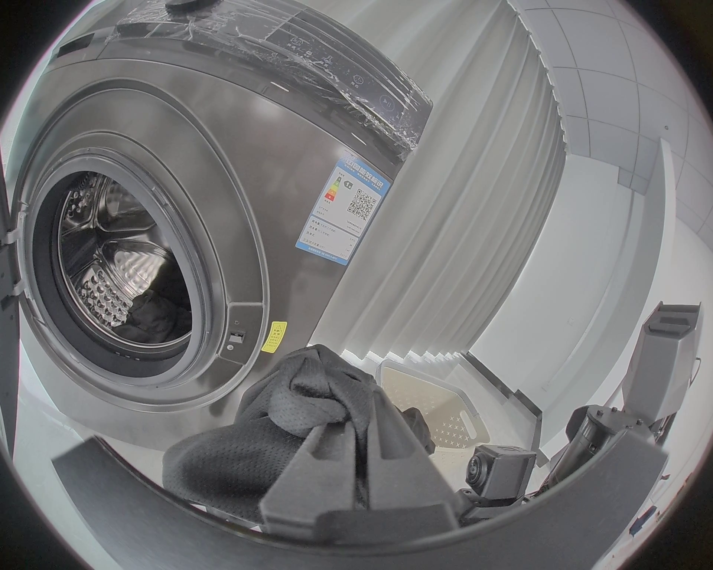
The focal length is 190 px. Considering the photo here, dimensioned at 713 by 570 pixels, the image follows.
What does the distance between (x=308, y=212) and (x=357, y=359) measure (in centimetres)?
101.4

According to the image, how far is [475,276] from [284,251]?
136.3 cm

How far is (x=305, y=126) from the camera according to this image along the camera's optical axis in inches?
5.47

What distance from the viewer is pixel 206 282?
0.174 m

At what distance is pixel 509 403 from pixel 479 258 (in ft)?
5.062

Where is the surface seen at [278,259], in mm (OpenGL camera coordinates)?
(-80, 26, -191)

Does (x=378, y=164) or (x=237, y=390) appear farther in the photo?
(x=237, y=390)

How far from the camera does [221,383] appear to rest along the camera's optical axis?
0.776 feet

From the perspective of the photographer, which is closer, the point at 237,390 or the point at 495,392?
the point at 237,390

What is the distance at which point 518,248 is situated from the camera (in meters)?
1.404

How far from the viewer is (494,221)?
1.023m

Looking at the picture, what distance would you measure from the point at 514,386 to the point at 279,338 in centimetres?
239.8

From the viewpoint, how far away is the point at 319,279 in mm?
223

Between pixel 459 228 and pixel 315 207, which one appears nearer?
pixel 315 207

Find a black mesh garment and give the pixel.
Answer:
(245,452)

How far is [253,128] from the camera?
12.3 cm

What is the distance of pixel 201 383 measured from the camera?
0.224 metres

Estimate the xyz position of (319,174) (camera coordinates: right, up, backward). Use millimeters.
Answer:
(-35, 105, -167)
